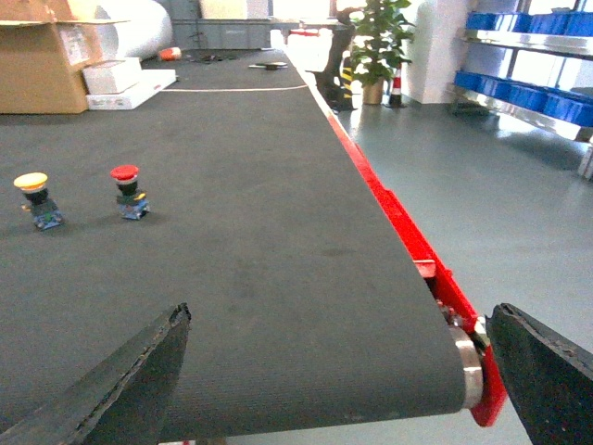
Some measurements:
Report the depth value at the surface at 80,114.
The surface at 80,114 sits about 1132 mm away.
Report the depth value at the surface at 285,198.
The surface at 285,198 sits about 656 mm away.
Report the depth value at the surface at 413,393.
The surface at 413,393 sits about 362 mm away.
Report the depth value at the surface at 380,309.
The surface at 380,309 sits about 417 mm away.
